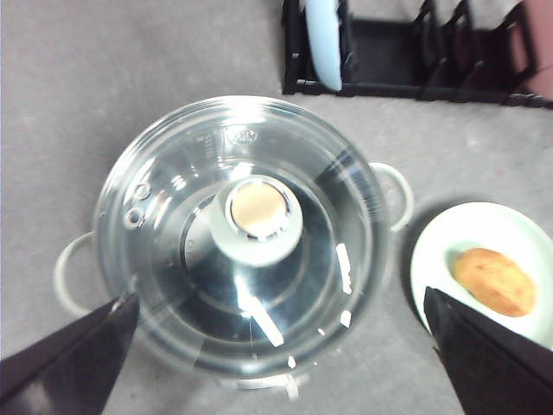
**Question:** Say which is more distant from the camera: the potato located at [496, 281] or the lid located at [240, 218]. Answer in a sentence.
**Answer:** Out of the potato located at [496, 281] and the lid located at [240, 218], the one further from the camera is the potato.

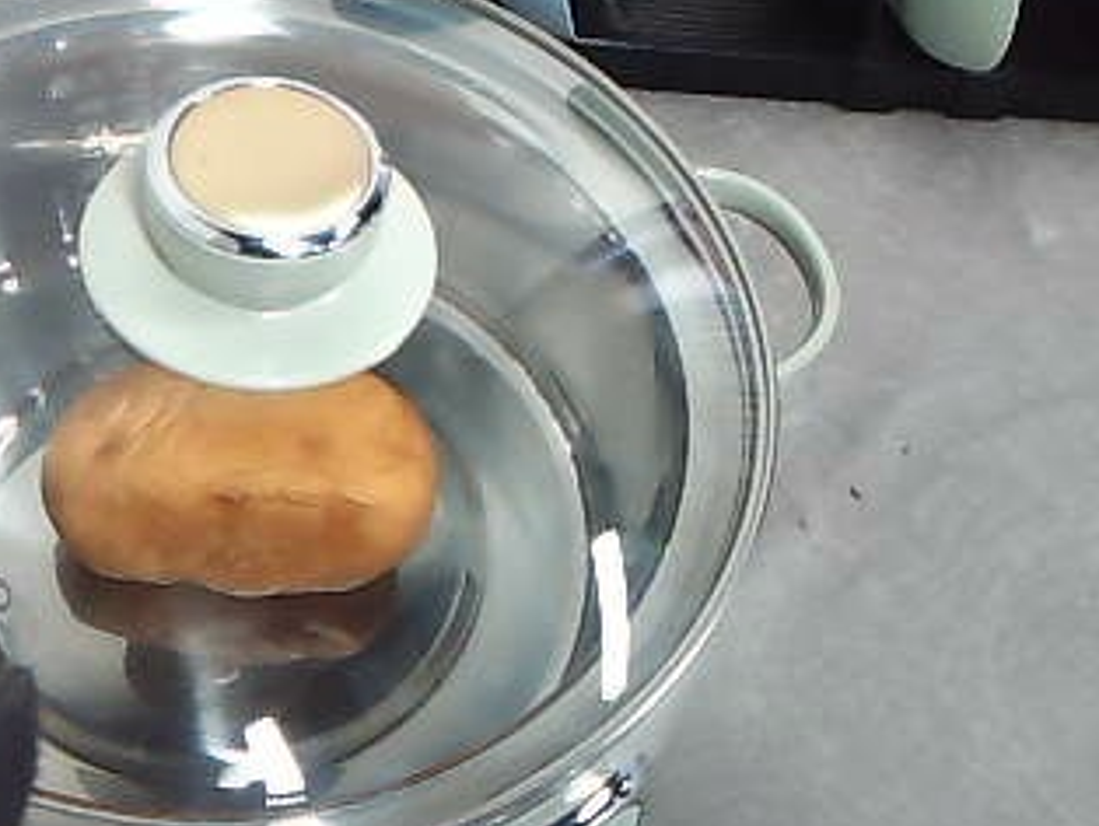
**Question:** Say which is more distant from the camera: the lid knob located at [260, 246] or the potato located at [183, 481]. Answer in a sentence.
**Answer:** Out of the lid knob located at [260, 246] and the potato located at [183, 481], the one further from the camera is the potato.

